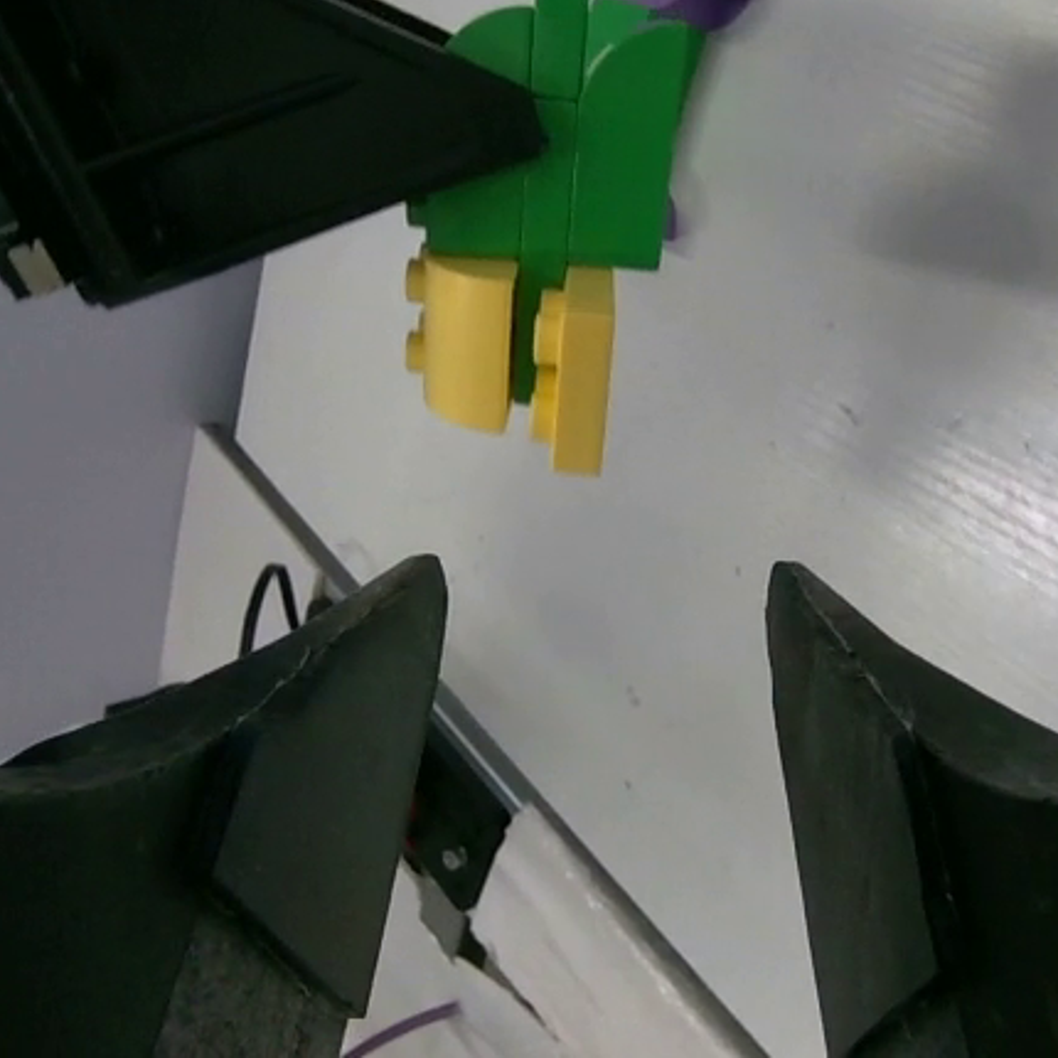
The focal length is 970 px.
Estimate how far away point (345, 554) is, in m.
0.57
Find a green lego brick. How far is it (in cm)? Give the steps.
Location: (636, 87)
Edge pixels: (603, 265), (650, 26)
Size in pixels = √((650 - 603)² + (265 - 26)²) = 244 px
Actual size ≈ 4.5 cm
Distance = focal length × actual size / size in pixels = 970 × 4.5 / 244 = 17.9 cm
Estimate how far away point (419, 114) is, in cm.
17.5
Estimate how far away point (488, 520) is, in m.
0.47
